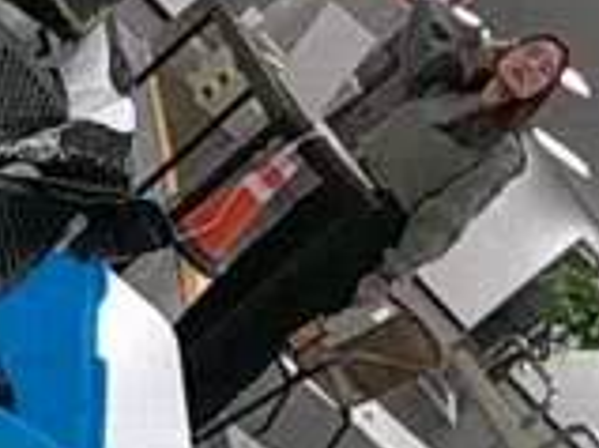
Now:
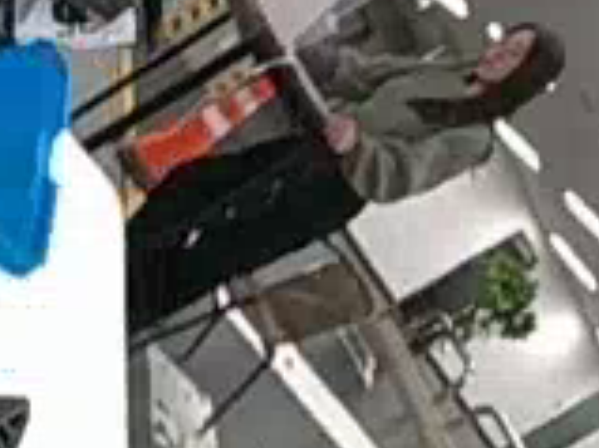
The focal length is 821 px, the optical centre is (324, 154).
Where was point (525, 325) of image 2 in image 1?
out of view
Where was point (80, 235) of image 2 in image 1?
[137, 380]
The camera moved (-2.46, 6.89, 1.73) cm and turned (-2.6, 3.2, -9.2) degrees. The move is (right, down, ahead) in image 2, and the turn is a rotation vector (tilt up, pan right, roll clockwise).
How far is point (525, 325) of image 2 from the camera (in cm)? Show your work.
Same point in image 1: out of view, so can't triangulate
Depth by eye ≈ 750.9 cm
